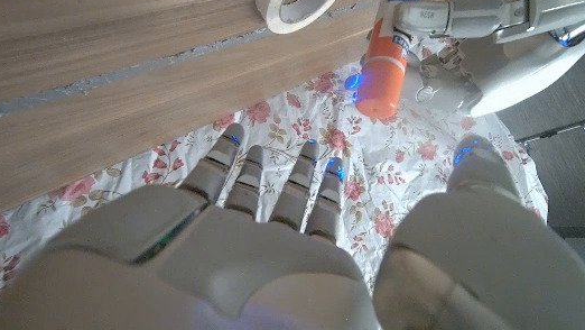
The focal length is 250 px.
Question: How far from the camera would you say the point at (244, 103) is? Measure in m. Number only.
Answer: 0.565

Question: Give the depth of the point at (108, 168) relative to the camera. Measure in m. Number only.
Answer: 0.470

Question: Next, the distance between the point at (244, 103) and the point at (108, 168). Measure in m. Number only.
Answer: 0.281

Question: How far would I have to move to get from the point at (152, 86) to the point at (315, 42) in a straight line? Measure in m. Number only.
Answer: 0.294

Question: I want the one farther from the camera, the point at (384, 227) or the point at (315, 42).
Answer: point at (384, 227)

Question: Figure out whether the point at (77, 171) or the point at (152, 86) is nearer the camera.
Answer: point at (152, 86)

Question: Checking: how far is the point at (77, 171) from the point at (165, 89)? Measure in m. Number only.
Answer: 0.213

Question: Depth of the point at (165, 89) from the viewer? Measure in m. Number only.
Answer: 0.338

